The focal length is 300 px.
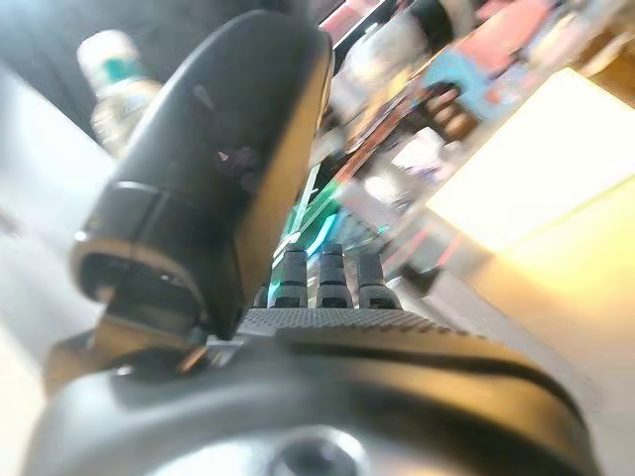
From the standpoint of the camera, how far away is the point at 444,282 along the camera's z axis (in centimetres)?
38.4

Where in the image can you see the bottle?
[114,76]
